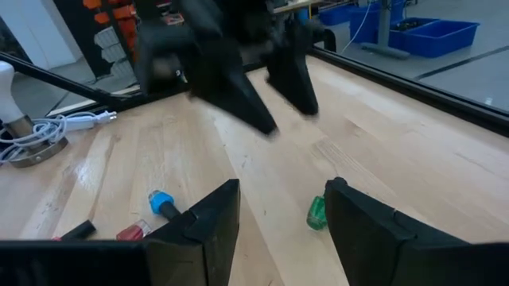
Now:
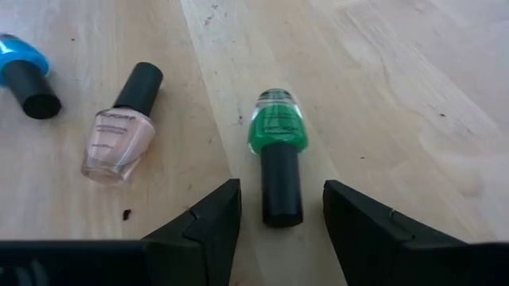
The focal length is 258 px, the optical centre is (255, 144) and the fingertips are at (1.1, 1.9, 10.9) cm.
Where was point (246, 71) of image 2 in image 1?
[265, 187]
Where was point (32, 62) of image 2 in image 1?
[169, 201]
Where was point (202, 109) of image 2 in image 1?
[246, 210]
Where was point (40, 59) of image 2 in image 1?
[171, 199]
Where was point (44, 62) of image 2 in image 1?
[172, 200]
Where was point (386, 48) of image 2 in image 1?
[338, 162]
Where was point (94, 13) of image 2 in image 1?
[186, 171]
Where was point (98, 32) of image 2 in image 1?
[190, 180]
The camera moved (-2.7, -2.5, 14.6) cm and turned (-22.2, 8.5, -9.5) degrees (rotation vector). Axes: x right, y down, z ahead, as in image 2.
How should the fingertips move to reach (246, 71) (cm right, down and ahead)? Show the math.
Match in image 1: (265, 187)
Lens distortion: small
Corrected for the turn = (265, 187) rotated by (22.2, -8.5, 9.5) degrees = (227, 84)
Disparity in x = 227 - 246 = -19 px
Pixels from centre = 227 - 255 = -28 px
Depth = (focal length * move right - pixels from centre * move ahead) / disparity = (258 * (-2.7) - (-28) * 14.6) / (-19) = (-696.6 - (-408.8)) / (-19) = -287.8 / (-19) = 15.1 cm
Right of the camera = (x - centre x) * depth / focal length = (246 - 255) * 15.1 / 258 = -0.5 cm
Down from the camera = (y - centre y) * depth / focal length = (71 - 144) * 15.1 / 258 = -4.3 cm
Offset = (right, down, depth) - fingertips = (-0.5, -4.3, 15.1) - (1.1, 1.9, 10.9) = (-1.6, -6.2, 4.2) cm
Would closing now pinch that exact spot? no
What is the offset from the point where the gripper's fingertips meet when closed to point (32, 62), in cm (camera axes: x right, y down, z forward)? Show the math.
Match in image 1: (169, 201)
Lens distortion: small
Corrected for the turn = (169, 201) rotated by (22.2, -8.5, 9.5) degrees = (123, 81)
Disparity in x = 123 - 32 = 91 px
Pixels from centre = 123 - 255 = -132 px
Depth = (focal length * move right - pixels from centre * move ahead) / disparity = (258 * (-2.7) - (-132) * 14.6) / 91 = (-696.6 - (-1927.2)) / 91 = 1230.6 / 91 = 13.5 cm
Right of the camera ~ -11.8 cm
Down from the camera ~ -4.4 cm
Offset = (right, down, depth) - fingertips = (-11.8, -4.4, 13.5) - (1.1, 1.9, 10.9) = (-12.9, -6.3, 2.6) cm
Would closing now pinch that exact spot? no
